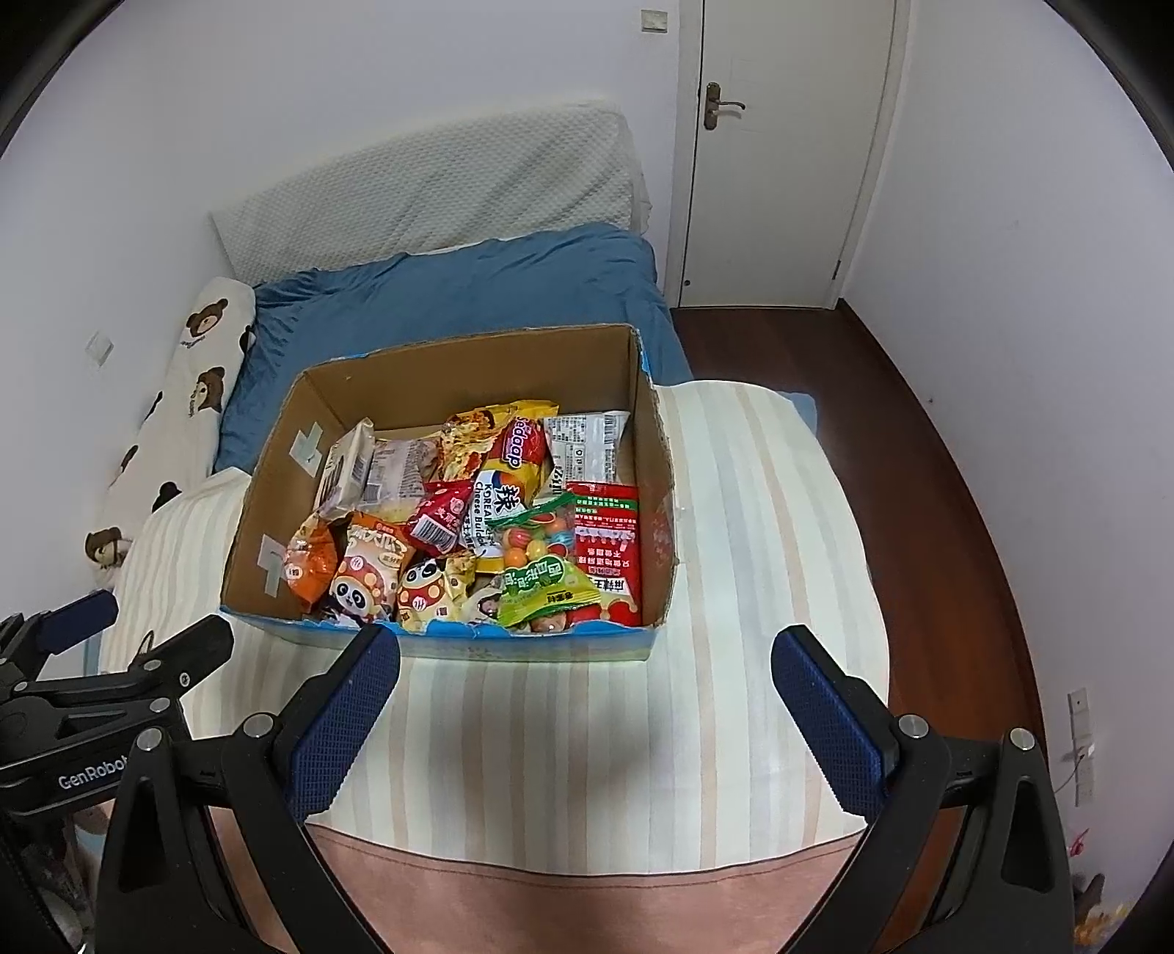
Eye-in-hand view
[request] Roughly where is the red pouch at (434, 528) relative to the camera, in cm? Use x right, y down, z forward for the axes and give x, y, z.
[reply] (-12.0, 2.6, 35.0)
